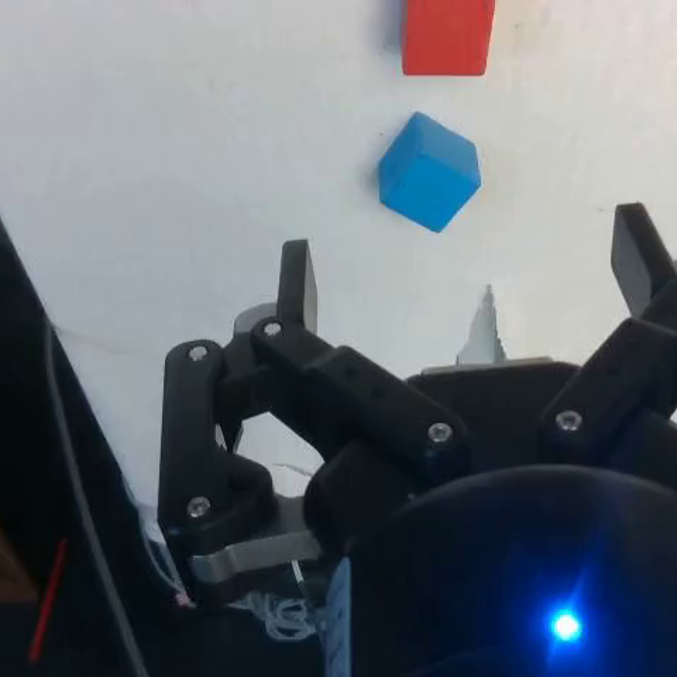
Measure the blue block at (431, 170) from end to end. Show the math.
Real span: about 6.3 cm
Edge pixels: (405, 215), (454, 133)
Span in pixels = sqrt((454 - 405)^2 + (215 - 133)^2) = 96 px
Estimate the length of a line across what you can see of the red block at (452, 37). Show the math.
Real span: about 4.9 cm
Edge pixels: (404, 37), (490, 37)
Span in pixels = 490 - 404 = 86 px
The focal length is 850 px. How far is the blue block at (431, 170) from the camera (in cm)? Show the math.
Distance from the camera = focal length * real span / span in pixels = 850 * 6.3 / 96 = 55.8 cm
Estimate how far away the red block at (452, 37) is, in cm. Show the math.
Distance from the camera = focal length * real span / span in pixels = 850 * 4.9 / 86 = 48.4 cm
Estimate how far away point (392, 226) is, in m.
0.655
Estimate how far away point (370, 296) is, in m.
0.709
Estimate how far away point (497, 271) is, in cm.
68.5
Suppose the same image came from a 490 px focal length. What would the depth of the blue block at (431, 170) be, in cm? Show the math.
Distance from the camera = focal length * real span / span in pixels = 490 * 6.3 / 96 = 32.2 cm
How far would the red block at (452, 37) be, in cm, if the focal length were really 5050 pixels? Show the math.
Distance from the camera = focal length * real span / span in pixels = 5050 * 4.9 / 86 = 287.7 cm
